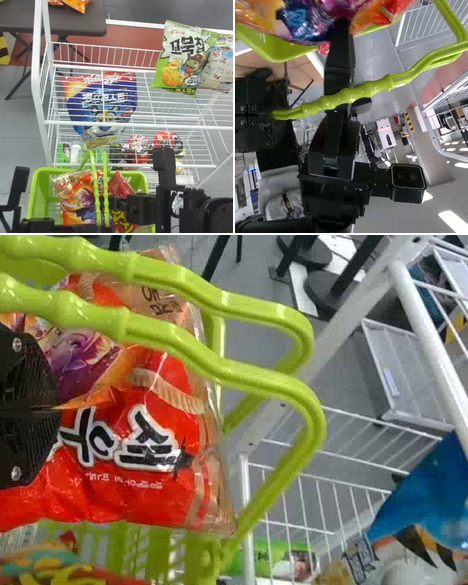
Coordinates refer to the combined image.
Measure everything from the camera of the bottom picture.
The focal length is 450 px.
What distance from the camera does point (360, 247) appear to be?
1.989 metres

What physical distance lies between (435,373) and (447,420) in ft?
5.404

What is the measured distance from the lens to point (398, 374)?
1837 millimetres

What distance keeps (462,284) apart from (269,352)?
0.731 metres

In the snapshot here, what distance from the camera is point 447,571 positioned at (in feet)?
1.159

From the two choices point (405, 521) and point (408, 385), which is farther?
point (408, 385)

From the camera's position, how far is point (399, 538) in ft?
1.286

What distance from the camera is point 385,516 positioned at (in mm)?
430

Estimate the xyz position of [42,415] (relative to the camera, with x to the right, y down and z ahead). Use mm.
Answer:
(-70, 2, 158)

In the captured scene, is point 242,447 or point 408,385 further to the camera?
point 408,385

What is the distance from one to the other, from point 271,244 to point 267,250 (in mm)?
83

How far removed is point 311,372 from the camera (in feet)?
1.360

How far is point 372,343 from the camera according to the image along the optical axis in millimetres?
1917

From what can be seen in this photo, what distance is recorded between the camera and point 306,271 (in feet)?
7.368

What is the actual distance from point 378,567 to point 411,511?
0.188 ft

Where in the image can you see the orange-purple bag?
[171, 392]

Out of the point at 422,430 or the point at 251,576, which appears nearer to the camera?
the point at 251,576

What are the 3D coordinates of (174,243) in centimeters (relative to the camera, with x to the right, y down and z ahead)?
(-26.2, -74.2, 194.2)
